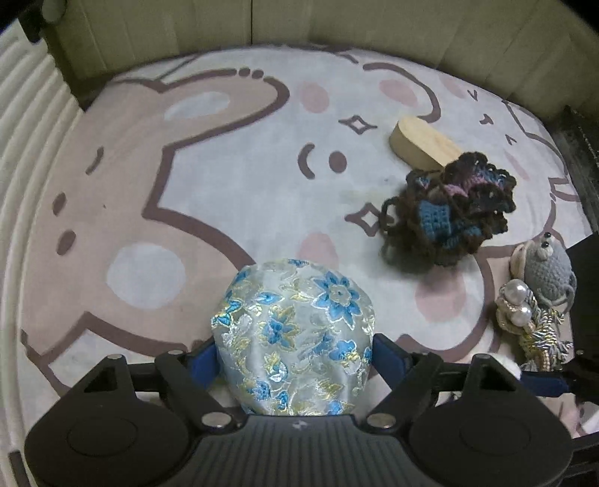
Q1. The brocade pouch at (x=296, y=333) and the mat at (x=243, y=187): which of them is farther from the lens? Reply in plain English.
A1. For the brocade pouch at (x=296, y=333) versus the mat at (x=243, y=187), the deeper object is the mat.

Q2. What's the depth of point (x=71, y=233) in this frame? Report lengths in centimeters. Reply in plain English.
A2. The estimated depth of point (x=71, y=233) from the camera is 17.5 centimeters.

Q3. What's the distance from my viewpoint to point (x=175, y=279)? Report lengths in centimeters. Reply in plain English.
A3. The camera sees point (x=175, y=279) at a depth of 17.0 centimeters.

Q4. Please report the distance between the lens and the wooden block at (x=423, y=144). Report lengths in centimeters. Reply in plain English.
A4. Seen from the camera, the wooden block at (x=423, y=144) lies at a depth of 20.0 centimeters.

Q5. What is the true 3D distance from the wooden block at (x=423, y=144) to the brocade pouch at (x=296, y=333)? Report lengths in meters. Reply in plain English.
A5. A straight line from the wooden block at (x=423, y=144) to the brocade pouch at (x=296, y=333) would be 0.189 meters long.

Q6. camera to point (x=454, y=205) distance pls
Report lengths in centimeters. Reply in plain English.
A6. Point (x=454, y=205) sits 14.5 centimeters from the camera.

